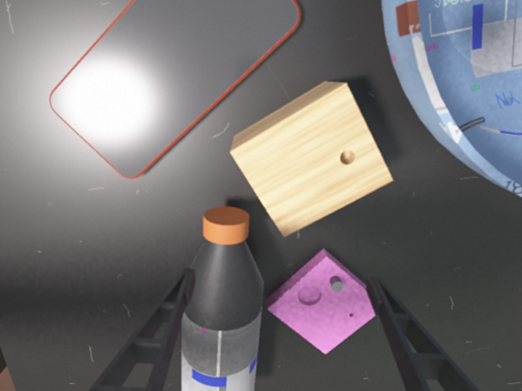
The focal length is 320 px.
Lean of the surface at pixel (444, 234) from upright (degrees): 90
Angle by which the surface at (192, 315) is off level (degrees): 40
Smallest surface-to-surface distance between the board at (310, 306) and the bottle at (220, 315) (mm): 10
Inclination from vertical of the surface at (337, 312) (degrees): 90
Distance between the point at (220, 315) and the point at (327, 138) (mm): 126
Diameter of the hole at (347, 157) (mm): 8
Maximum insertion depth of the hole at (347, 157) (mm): 9
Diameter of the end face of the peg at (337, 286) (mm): 9
